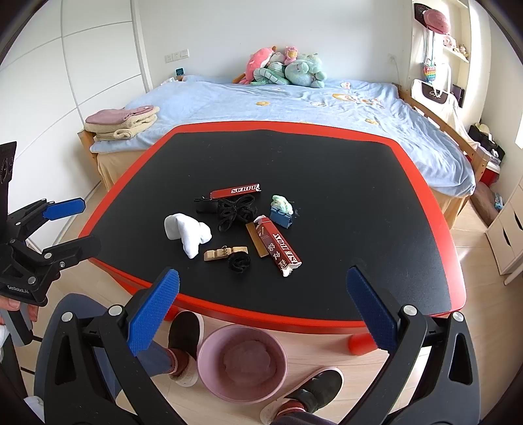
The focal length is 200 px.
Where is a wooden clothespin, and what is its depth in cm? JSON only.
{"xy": [215, 254], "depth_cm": 25.6}
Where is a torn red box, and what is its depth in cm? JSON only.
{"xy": [275, 242], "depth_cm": 25.1}
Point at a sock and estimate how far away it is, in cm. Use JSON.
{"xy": [182, 226], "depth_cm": 24.0}
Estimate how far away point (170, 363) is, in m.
0.344
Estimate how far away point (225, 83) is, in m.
1.328
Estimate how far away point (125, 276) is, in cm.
23.8
